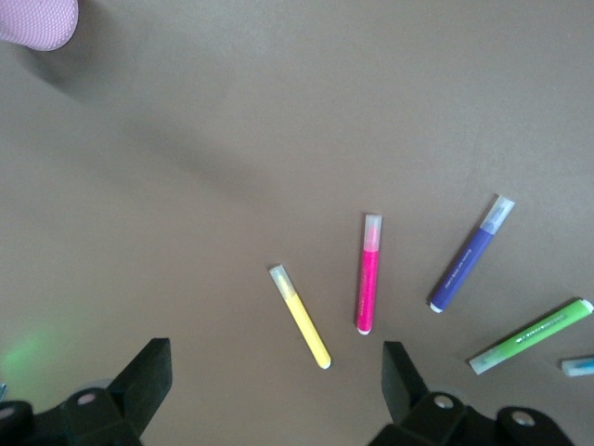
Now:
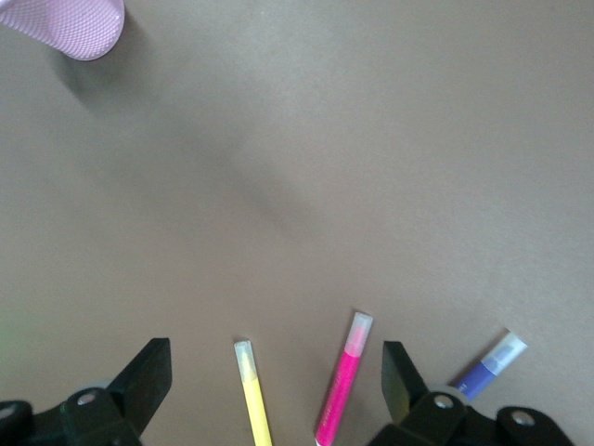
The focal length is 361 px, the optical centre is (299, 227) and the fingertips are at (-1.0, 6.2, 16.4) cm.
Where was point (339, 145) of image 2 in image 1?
[315, 69]
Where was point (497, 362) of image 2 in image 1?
[492, 224]
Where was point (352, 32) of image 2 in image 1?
out of view
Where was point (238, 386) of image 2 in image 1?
[282, 303]
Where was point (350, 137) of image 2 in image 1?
[323, 58]
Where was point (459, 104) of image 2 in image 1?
[416, 0]
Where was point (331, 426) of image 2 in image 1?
[368, 314]
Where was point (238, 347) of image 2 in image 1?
[273, 272]
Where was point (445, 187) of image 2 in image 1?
[419, 82]
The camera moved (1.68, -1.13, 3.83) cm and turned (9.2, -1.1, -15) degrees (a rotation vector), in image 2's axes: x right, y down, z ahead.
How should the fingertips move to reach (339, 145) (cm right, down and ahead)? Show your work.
Match in image 1: (315, 69)
Lens distortion: small
Corrected for the turn = (315, 69) rotated by (-9.2, 1.1, 15) degrees = (352, 143)
Disparity in x = 352 - 339 = 13 px
Pixels from centre = 352 - 299 = 53 px
Depth = (focal length · move right - pixels from centre · move ahead) / disparity = (361 · 1.68 - 53 · 3.83) / 13 = (606.48 - 202.99) / 13 = 403.49 / 13 = 31.0 cm
Right of the camera = (x - centre x) · depth / focal length = (339 - 299) · 31.0 / 361 = 3.4 cm
Down from the camera = (y - centre y) · depth / focal length = (145 - 227) · 31.0 / 361 = -7.0 cm
From the fingertips = (right, down, depth) - fingertips = (3.4, -7.0, 31.0) - (-1.0, 6.2, 16.4) = (4.4, -13.2, 14.6) cm
Between the fingers? no
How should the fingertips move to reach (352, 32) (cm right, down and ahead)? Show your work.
Match in image 1: out of view, so can't triangulate
Estimated depth ≈ 29.1 cm
Right of the camera ≈ 4.3 cm
Down from the camera ≈ -15.9 cm
From the fingertips = (right, down, depth) - fingertips = (4.3, -15.9, 29.1) - (-1.0, 6.2, 16.4) = (5.3, -22.1, 12.7) cm
Between the fingers? no
